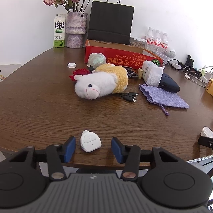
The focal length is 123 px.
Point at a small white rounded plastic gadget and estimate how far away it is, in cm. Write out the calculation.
Location: (91, 143)
Edges: (84, 130), (94, 150)
Apparent size = sqrt((94 - 84)^2 + (150 - 130)^2) = 22 px
Real size ≈ 3.1 cm
Distance = focal length * real size / apparent size = 123 * 3.1 / 22 = 17.3 cm
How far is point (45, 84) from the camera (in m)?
0.297
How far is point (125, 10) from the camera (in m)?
0.523
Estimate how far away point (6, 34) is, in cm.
68.7
